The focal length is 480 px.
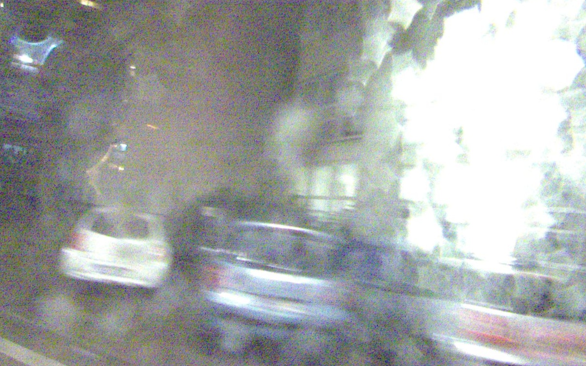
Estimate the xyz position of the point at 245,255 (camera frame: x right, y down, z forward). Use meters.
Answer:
(-0.51, 0.76, 5.17)

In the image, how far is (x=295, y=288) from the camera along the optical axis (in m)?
5.12

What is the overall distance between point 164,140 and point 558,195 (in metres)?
15.4

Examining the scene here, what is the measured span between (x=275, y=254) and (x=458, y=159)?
12.4 m

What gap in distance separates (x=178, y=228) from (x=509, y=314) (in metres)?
12.1

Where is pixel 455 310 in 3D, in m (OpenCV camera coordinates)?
(1.59, 1.20, 4.56)

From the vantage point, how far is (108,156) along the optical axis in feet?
77.7

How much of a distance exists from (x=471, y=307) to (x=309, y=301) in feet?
5.54

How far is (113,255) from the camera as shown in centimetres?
807

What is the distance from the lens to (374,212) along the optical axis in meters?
18.0

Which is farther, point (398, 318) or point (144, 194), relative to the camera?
point (144, 194)

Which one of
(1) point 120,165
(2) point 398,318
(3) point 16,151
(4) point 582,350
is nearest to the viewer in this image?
(4) point 582,350

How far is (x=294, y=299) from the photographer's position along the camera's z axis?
5.12m

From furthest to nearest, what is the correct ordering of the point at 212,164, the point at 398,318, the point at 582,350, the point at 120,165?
the point at 212,164
the point at 120,165
the point at 398,318
the point at 582,350

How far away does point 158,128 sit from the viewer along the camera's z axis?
21144 mm

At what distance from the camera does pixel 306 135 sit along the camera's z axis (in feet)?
73.3

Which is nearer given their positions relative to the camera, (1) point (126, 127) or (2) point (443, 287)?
(2) point (443, 287)

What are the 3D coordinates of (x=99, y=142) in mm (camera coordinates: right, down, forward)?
(-10411, -2086, 26525)

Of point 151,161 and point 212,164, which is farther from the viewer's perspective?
point 212,164

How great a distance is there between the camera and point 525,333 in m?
4.17

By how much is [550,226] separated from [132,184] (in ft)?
51.8

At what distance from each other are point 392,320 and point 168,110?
17.6 meters

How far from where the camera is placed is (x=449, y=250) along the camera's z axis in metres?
10.9
